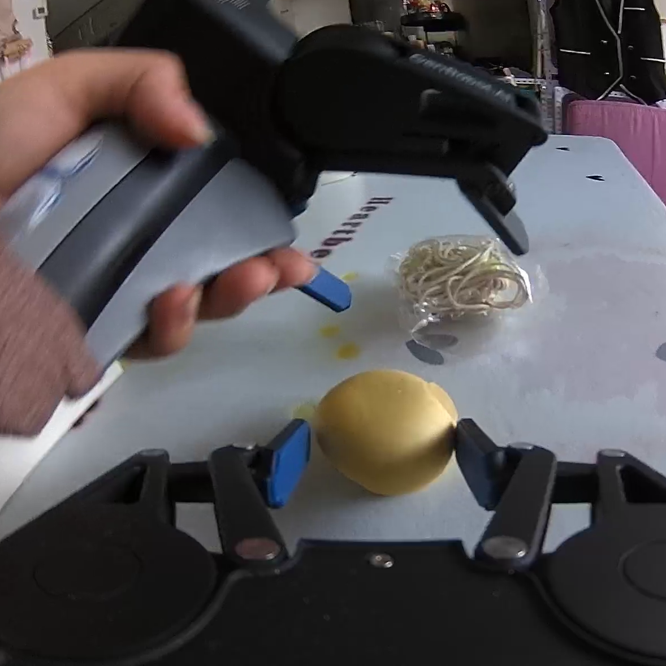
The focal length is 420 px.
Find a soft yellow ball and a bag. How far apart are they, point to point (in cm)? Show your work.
Soft yellow ball: pixel (386, 432), depth ≈ 15.0 cm
Bag: pixel (459, 276), depth ≈ 24.0 cm
Gap in the image plane ≈ 7.9 cm
Depth gap = 24.0 - 15.0 = 9.0 cm
Total distance = sqrt(gap in the image plane^2 + depth gap^2) = sqrt(7.9^2 + 9.0^2) = 12.0 cm
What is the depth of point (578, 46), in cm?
125.7
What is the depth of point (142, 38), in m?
0.09
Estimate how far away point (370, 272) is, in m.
0.33
